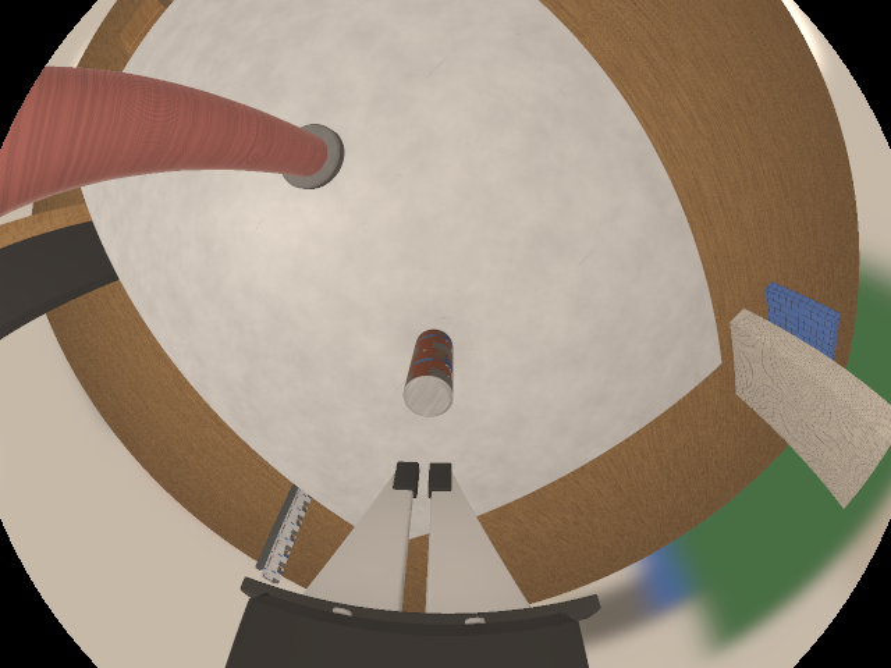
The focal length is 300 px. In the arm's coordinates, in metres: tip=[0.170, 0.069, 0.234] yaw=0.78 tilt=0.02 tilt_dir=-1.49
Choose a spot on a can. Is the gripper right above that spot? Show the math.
Can: pixel (430, 375)
Going straight down, the gripper lands at: (442, 290)
Offset right in the picture: about -0.009 m
Offset up in the picture: about -0.054 m
Picture right, in the arm's axes = (cos(yaw), sin(yaw)) = (cos(0.78), sin(0.78)) = (0.711, 0.703)
Picture up, in the arm's axes = (-sin(yaw), cos(yaw)) = (-0.703, 0.711)
Move = offset right * picture right + offset up * picture up = -0.009 * (0.711, 0.703) + (-0.054) * (-0.703, 0.711) = (0.032, -0.045) m
Goal = tip + move = (0.170, 0.069) + (0.032, -0.045) = (0.202, 0.024) m
Distance to move = sqrt(0.032^2 + (-0.045)^2) = 0.055 m
Lined up (within 0.02 m)? 0.055 >= 0.02, so no
